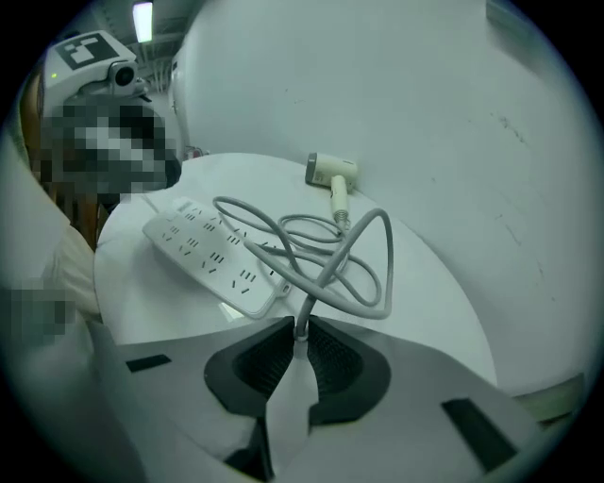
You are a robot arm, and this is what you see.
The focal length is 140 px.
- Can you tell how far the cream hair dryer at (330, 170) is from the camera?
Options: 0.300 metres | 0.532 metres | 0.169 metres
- 0.300 metres
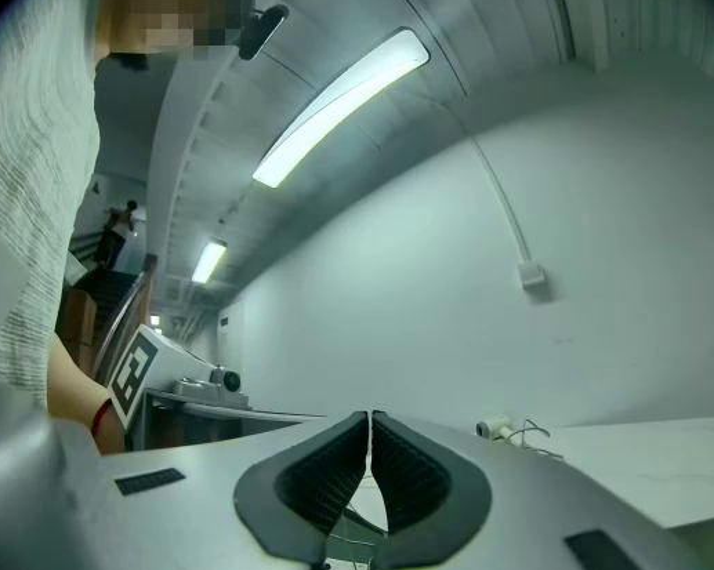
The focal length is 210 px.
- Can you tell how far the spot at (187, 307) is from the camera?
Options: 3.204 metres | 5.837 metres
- 3.204 metres
